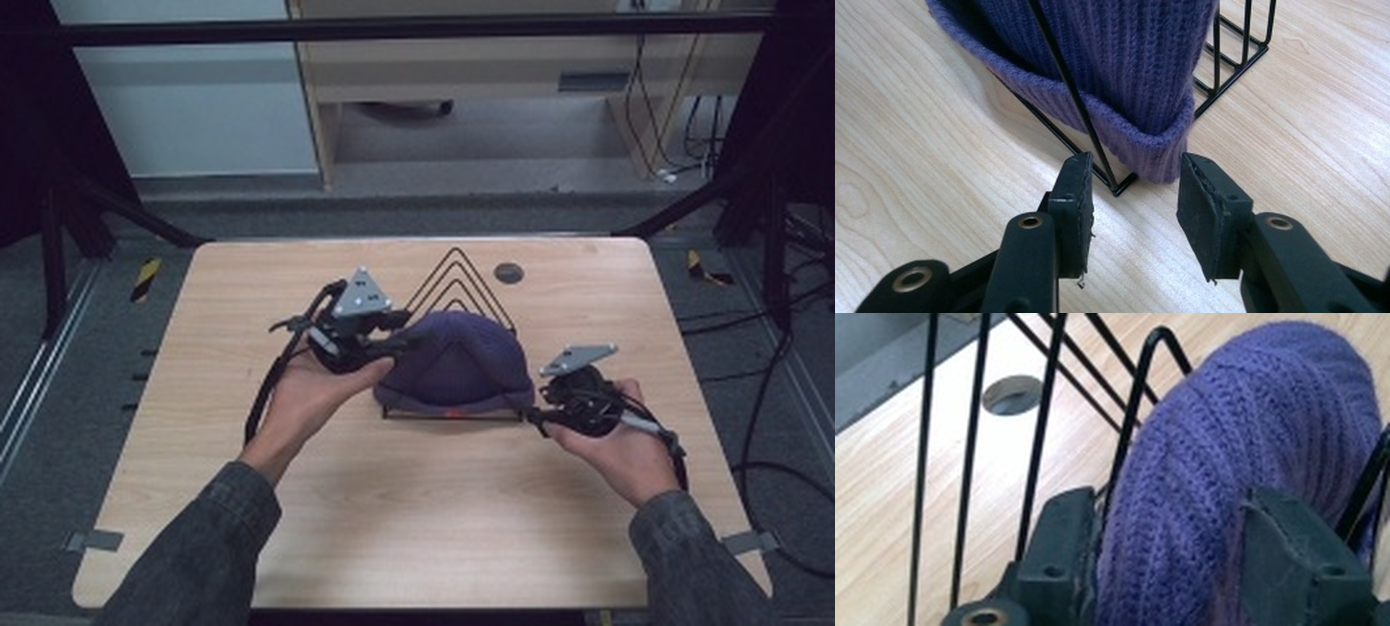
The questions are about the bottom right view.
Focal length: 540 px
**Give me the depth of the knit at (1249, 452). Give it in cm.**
About 11.9 cm.

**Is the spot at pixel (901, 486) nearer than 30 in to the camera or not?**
Yep

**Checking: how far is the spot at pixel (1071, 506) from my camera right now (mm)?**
94 mm.

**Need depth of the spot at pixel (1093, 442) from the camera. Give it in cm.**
Close to 37.8 cm.

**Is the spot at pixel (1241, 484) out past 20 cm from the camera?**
Nope

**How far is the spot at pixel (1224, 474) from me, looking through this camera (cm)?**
Maybe 11.0 cm.

